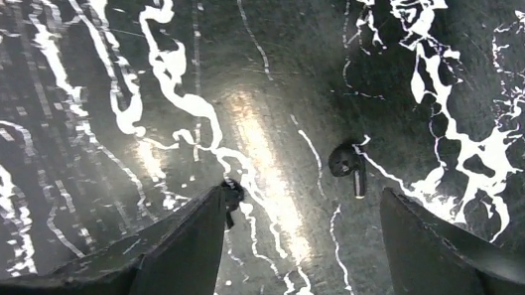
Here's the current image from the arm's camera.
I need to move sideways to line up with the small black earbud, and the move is 25 mm right.
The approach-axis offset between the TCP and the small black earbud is 50 mm.
